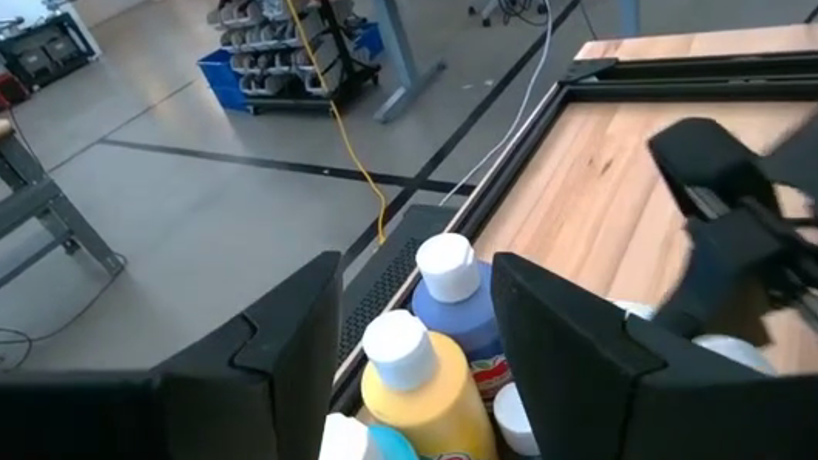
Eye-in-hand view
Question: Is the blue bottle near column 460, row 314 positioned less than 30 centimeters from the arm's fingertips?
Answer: Yes.

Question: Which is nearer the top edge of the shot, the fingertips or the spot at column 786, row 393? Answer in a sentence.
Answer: The fingertips are nearer the top of the shot than the spot at column 786, row 393.

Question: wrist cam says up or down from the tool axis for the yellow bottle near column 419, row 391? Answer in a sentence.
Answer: In the camera picture, the vertical way to aim at the yellow bottle near column 419, row 391 is down.

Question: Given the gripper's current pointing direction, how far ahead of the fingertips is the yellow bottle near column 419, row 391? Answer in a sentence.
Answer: The approach-axis offset between the TCP and the yellow bottle near column 419, row 391 is 7.2 centimeters.

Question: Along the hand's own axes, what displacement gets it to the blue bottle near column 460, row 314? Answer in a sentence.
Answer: The TCP reaches the blue bottle near column 460, row 314 after a tool-frame translation of 3.1 centimeters right, 8.2 centimeters down and 10.8 centimeters forward.

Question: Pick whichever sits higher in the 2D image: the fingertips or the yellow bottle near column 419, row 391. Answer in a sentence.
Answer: In the 2D image, the fingertips appear higher than the yellow bottle near column 419, row 391.

